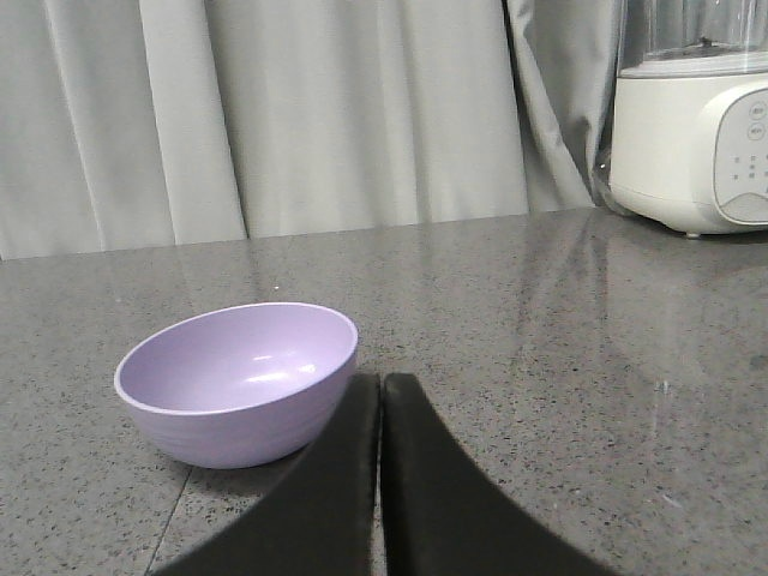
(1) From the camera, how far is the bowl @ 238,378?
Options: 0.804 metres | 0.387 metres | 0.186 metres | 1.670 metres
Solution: 0.387 metres
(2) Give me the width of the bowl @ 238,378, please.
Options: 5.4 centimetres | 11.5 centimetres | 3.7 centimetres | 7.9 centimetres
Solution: 11.5 centimetres
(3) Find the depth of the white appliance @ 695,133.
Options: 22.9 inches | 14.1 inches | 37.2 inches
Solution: 22.9 inches
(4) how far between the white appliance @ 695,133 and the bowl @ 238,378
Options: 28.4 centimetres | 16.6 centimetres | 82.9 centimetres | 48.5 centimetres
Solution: 48.5 centimetres
